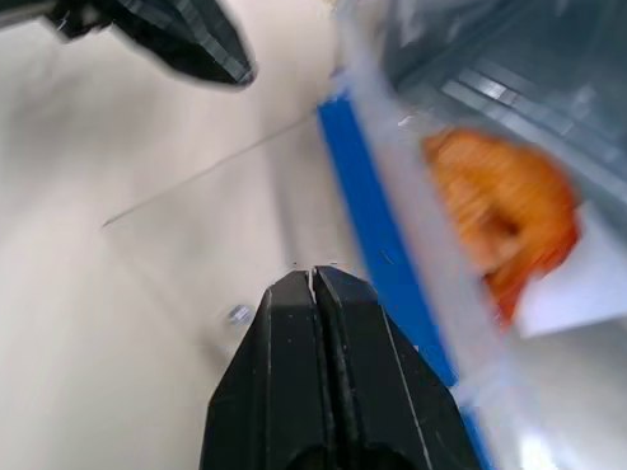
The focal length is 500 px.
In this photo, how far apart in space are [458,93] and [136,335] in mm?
187

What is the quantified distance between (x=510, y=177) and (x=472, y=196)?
0.016 m

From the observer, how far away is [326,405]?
0.062 m

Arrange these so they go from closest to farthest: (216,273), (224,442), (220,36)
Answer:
(224,442) → (220,36) → (216,273)

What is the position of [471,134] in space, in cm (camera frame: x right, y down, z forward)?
(6.2, -4.0, 20.2)

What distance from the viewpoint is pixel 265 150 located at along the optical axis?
0.840 feet

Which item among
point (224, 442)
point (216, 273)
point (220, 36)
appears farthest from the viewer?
point (216, 273)

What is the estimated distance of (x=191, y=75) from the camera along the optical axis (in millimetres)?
163

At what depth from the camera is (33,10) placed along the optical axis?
16.8cm

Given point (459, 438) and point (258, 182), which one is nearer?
point (459, 438)

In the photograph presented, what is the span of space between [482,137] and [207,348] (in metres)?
0.135

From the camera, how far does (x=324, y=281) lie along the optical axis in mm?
82

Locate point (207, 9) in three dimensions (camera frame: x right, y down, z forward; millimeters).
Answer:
(-34, -72, 158)

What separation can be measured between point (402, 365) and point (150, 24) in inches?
5.37

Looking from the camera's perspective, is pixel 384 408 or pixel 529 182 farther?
pixel 529 182

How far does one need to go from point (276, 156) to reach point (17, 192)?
129 mm

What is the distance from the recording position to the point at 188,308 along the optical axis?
19.9 centimetres

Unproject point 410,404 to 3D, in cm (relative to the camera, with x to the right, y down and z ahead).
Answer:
(1.2, 2.1, 6.1)

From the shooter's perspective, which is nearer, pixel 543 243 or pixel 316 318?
pixel 316 318

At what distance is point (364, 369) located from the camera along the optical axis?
6.4 cm

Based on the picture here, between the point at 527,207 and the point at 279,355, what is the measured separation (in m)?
0.143

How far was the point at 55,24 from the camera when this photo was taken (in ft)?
0.601

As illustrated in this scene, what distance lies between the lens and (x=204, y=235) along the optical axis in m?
0.222
